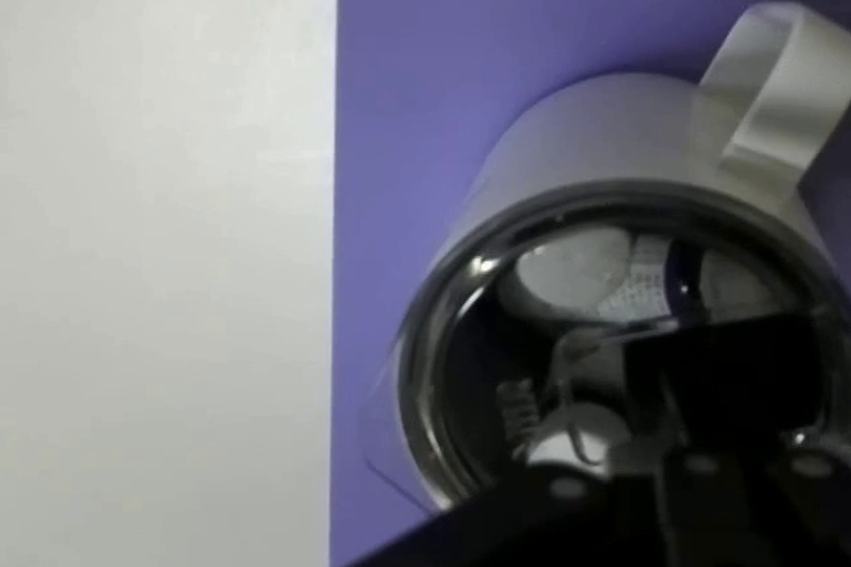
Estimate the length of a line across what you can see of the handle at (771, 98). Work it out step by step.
Real size ≈ 2.9 cm
Edge pixels: (734, 165), (819, 14)
Apparent size = sqrt((819 - 734)^2 + (165 - 14)^2) = 173 px
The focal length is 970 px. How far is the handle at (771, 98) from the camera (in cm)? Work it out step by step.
Depth = focal length * real size / apparent size = 970 * 2.9 / 173 = 16.3 cm
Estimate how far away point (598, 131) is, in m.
0.190
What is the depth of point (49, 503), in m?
0.325
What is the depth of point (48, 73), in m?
0.262
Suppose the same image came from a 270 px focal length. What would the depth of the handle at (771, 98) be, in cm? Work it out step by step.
Depth = focal length * real size / apparent size = 270 * 2.9 / 173 = 4.5 cm
